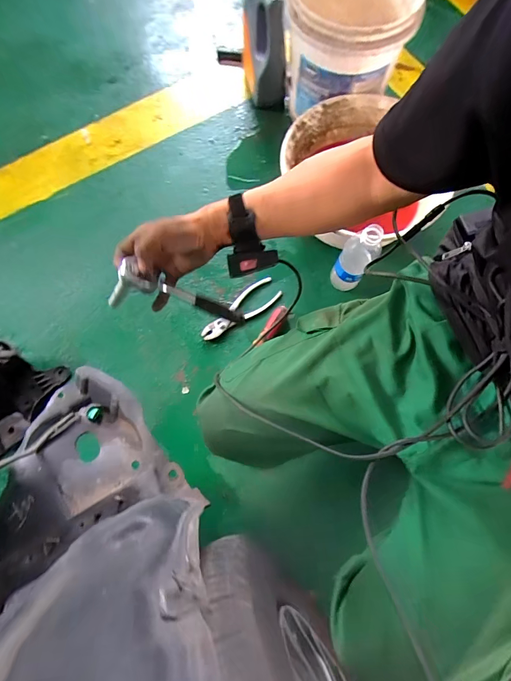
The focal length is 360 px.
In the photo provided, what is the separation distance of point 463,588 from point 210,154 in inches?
36.88

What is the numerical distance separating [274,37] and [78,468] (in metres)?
0.910

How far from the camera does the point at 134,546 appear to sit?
0.305 metres

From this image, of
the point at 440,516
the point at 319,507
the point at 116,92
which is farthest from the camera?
the point at 116,92

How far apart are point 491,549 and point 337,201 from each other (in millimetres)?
412

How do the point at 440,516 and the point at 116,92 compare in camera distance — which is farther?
the point at 116,92

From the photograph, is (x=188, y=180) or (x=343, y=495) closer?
(x=343, y=495)

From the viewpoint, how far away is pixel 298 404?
0.455 m

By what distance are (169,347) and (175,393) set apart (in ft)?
0.331

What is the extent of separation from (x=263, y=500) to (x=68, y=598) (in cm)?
46.5

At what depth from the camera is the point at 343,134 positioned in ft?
2.760

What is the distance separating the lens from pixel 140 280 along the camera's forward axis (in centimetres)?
45.1

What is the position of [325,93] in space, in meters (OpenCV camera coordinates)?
(0.154, -0.540, 0.774)

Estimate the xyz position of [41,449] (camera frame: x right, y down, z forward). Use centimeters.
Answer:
(-32.9, 16.7, 54.8)

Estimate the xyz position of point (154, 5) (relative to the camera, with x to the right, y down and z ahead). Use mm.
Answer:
(-289, -959, 1014)

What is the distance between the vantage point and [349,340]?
44.9 centimetres

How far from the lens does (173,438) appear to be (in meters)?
0.702

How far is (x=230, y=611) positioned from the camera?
0.985 ft

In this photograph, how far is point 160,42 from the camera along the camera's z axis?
3.202 feet

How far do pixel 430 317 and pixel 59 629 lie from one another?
43.5 centimetres

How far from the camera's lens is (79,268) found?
2.689 ft

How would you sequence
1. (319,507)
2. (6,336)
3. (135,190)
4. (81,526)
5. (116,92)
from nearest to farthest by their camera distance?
1. (81,526)
2. (319,507)
3. (6,336)
4. (135,190)
5. (116,92)

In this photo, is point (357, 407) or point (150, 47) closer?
point (357, 407)
